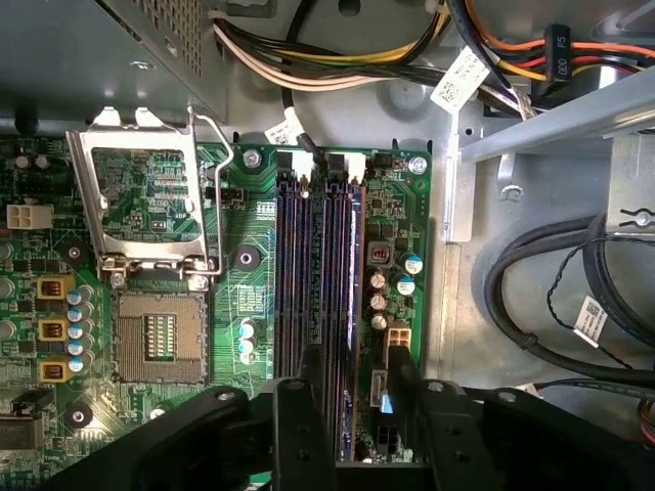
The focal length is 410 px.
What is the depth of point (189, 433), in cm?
8.7
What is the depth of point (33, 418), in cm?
18.0
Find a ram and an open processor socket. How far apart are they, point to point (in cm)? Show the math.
Ram: pixel (353, 265), depth ≈ 17.3 cm
Open processor socket: pixel (164, 331), depth ≈ 17.9 cm
Offset across the image ≈ 8.9 cm
Depth offset = 17.9 - 17.3 = 0.6 cm
Distance = sqrt(offset across the image^2 + depth offset^2) = sqrt(8.9^2 + 0.6^2) = 8.9 cm
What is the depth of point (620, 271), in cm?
19.7
